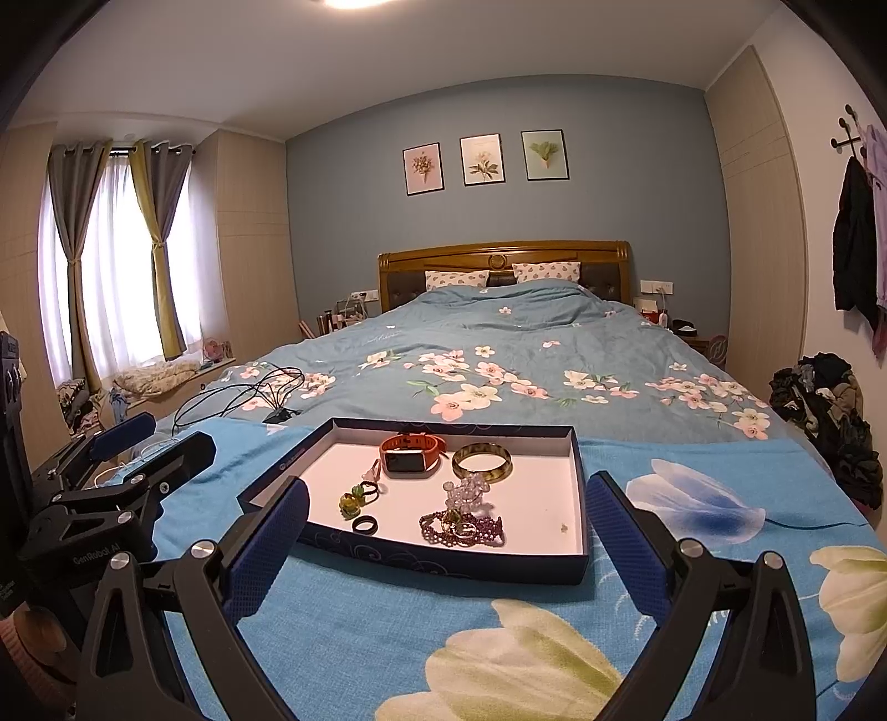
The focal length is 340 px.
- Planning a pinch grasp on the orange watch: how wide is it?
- approx. 68 mm
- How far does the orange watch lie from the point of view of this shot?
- approx. 345 mm
